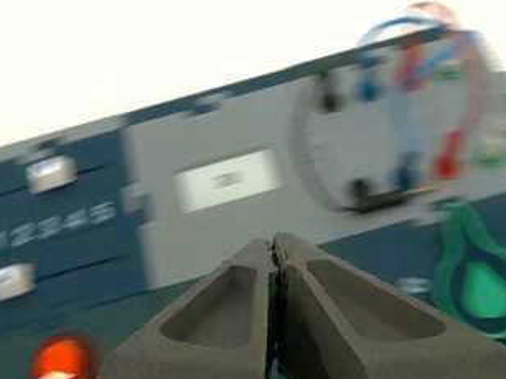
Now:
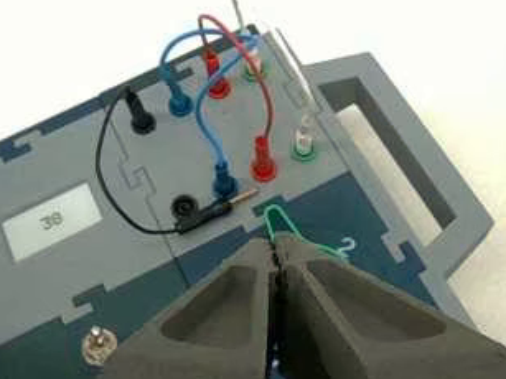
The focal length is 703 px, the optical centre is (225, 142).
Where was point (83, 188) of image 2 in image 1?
[263, 154]
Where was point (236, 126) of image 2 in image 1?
[425, 119]
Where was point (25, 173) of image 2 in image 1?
[209, 130]
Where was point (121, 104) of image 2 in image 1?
[313, 79]
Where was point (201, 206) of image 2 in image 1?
[378, 192]
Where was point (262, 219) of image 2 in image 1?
[441, 216]
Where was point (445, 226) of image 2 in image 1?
out of view
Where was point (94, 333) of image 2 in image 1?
hidden
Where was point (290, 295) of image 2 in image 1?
on the gripper
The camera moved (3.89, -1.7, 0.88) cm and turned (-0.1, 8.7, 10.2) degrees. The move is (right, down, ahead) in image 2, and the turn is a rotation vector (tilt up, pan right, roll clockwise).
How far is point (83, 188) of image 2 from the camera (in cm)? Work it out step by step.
Match in image 1: (263, 154)
Lens distortion: small
With the camera's turn undone = (263, 154) rotated by (0.1, -8.7, -10.2) degrees = (158, 155)
Shift in x = 158 - 83 = 75 px
Pixels from centre = 158 - 225 = -67 px
Depth = (focal length * move right - pixels from centre * move ahead) / shift = (703 * 3.89 - (-67) * 0.88) / 75 = (2734.67 - (-58.96)) / 75 = 2793.63 / 75 = 37.2 cm
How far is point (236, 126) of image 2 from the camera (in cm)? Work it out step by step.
Match in image 1: (425, 119)
Lens distortion: small
With the camera's turn undone = (425, 119) rotated by (0.1, -8.7, -10.2) degrees = (307, 94)
Shift in x = 307 - 236 = 71 px
Pixels from centre = 307 - 225 = 82 px
Depth = (focal length * move right - pixels from centre * move ahead) / shift = (703 * 3.89 - 82 * 0.88) / 71 = (2734.67 - 72.16) / 71 = 2662.51 / 71 = 37.5 cm
